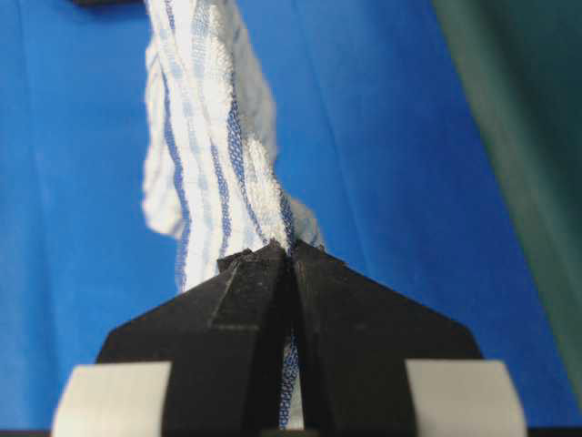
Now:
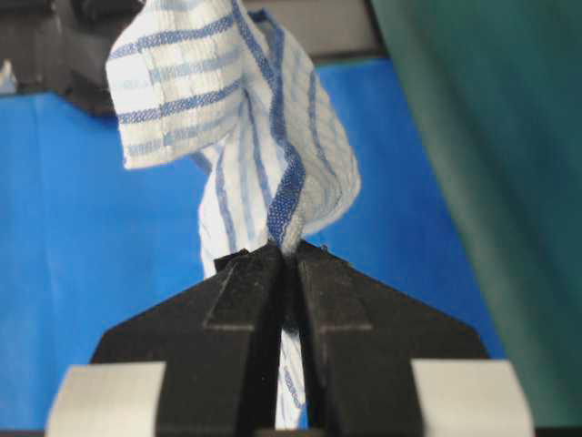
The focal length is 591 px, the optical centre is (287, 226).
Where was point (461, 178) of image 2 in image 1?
[501, 81]
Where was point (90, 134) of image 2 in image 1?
[89, 26]
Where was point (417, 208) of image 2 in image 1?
[450, 114]
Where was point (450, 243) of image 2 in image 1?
[484, 154]
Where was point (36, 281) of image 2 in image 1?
[34, 187]
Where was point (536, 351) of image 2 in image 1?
[574, 271]
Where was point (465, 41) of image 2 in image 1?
out of view
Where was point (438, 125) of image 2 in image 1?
[477, 20]
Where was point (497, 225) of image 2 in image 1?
[540, 133]
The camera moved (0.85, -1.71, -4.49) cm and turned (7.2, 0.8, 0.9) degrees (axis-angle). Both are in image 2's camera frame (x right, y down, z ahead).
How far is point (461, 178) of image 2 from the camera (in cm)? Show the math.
Same point in image 1: (501, 81)
Lens distortion: small
With the camera's turn undone = (501, 81) rotated by (-7.2, -0.8, -0.9) degrees = (485, 155)
Disparity in x = 485 - 461 = 24 px
Pixels from centre = 485 - 287 = 198 px
Depth = (focal length · move right - pixels from centre · move ahead) / disparity = (591 · 0.85 - 198 · (-4.49)) / 24 = (502.35 - (-889.02)) / 24 = 1391.37 / 24 = 58.0 cm
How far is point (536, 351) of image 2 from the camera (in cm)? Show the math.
Same point in image 1: (574, 271)
Lens distortion: small
With the camera's turn undone = (574, 271) rotated by (-7.2, -0.8, -0.9) degrees = (570, 342)
Disparity in x = 570 - 536 = 34 px
Pixels from centre = 570 - 287 = 283 px
Depth = (focal length · move right - pixels from centre · move ahead) / disparity = (591 · 0.85 - 283 · (-4.49)) / 34 = (502.35 - (-1270.67)) / 34 = 1773.02 / 34 = 52.1 cm
